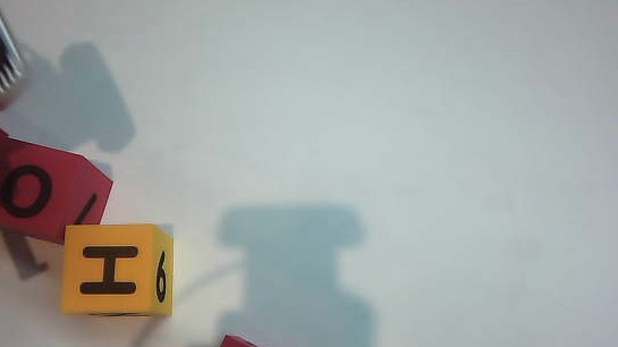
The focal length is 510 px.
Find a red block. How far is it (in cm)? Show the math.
Location: (42, 188)
Opposite edges: (32, 236), (59, 150)
Size in the image = sqrt((59 - 32)**2 + (236 - 150)**2) = 90 px
True size ~ 5.2 cm
Distance from the camera = focal length * true size / size in the image = 510 * 5.2 / 90 = 29.5 cm
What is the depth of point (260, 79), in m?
0.355
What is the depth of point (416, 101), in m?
0.344
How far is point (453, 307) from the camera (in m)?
0.318
